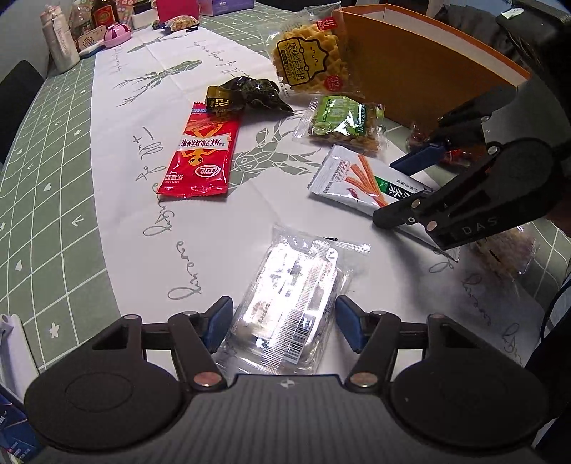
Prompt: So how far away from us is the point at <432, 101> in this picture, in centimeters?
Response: Approximately 22.6 centimeters.

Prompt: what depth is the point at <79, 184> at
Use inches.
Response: Approximately 8.8 inches.

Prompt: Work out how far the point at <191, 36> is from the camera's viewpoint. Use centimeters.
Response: Approximately 45.2 centimeters.

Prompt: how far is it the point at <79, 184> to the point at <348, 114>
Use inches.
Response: Approximately 11.6 inches.

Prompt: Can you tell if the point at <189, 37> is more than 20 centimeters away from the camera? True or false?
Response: True.

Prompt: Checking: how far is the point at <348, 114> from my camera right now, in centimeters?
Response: Approximately 23.6 centimeters.

